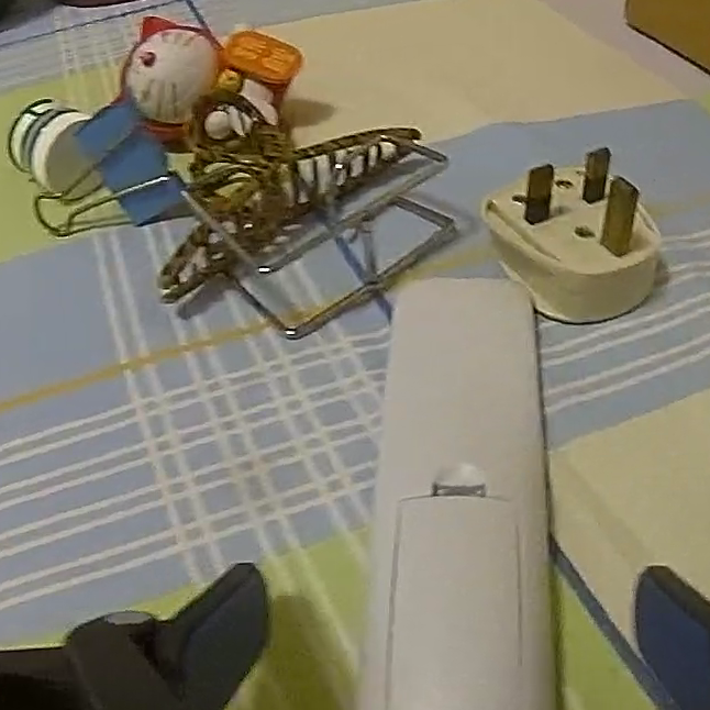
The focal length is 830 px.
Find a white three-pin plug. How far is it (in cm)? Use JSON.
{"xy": [577, 254], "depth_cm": 22.7}
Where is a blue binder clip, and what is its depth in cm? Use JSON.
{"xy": [126, 177], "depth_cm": 25.3}
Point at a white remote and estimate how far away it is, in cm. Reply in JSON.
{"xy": [456, 474], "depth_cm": 18.1}
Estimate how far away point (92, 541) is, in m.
0.178
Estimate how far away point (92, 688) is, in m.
0.079
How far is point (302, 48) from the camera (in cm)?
36.3
